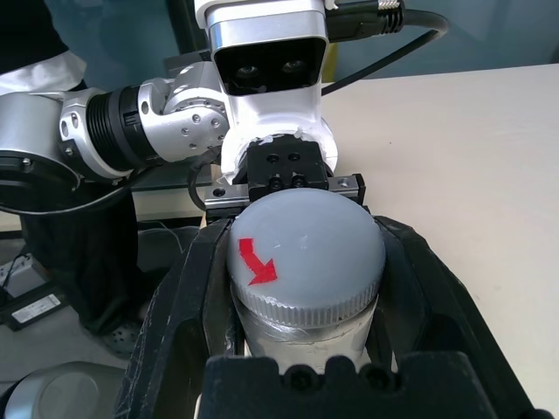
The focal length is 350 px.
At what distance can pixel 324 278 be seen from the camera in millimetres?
94

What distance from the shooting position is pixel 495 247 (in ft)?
1.047

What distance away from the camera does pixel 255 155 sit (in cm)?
16.7

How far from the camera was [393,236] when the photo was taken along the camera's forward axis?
10.3cm

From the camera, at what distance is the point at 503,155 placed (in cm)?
42.3

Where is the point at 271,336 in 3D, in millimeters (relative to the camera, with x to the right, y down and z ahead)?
(-1, 37, 100)

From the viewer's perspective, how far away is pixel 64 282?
791 mm

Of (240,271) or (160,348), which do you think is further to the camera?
(240,271)

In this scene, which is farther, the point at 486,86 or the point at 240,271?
the point at 486,86

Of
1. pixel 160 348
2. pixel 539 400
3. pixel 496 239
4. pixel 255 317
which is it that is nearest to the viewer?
pixel 160 348

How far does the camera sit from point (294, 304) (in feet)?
0.298

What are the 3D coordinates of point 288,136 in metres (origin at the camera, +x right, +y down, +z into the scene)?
(0.007, -0.037, 0.179)

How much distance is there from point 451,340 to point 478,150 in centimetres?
43.7

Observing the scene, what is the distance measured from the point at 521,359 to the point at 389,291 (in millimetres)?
216

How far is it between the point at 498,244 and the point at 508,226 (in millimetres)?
30

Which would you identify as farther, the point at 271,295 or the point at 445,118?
the point at 445,118

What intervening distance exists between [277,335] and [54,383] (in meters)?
0.408

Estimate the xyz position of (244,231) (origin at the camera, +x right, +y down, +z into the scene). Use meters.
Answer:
(-0.009, 0.007, 0.109)

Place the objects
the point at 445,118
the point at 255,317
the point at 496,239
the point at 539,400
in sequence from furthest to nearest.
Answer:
1. the point at 445,118
2. the point at 496,239
3. the point at 539,400
4. the point at 255,317

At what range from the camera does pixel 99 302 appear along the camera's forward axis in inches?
34.14

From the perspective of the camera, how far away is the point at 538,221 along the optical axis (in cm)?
33.6

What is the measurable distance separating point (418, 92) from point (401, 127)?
0.430ft

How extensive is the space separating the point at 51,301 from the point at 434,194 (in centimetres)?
106.1
